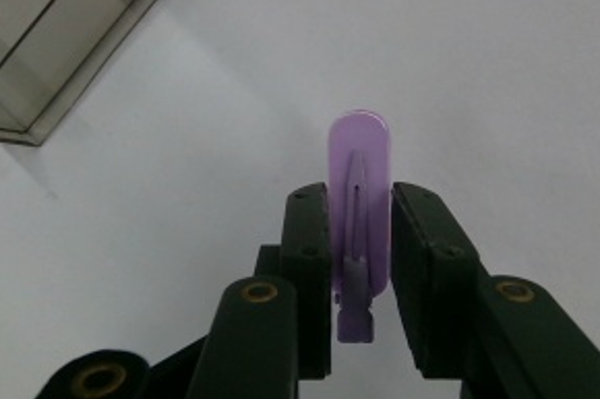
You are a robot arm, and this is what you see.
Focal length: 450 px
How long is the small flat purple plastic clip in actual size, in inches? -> 1.8 inches
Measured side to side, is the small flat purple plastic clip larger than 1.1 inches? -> no
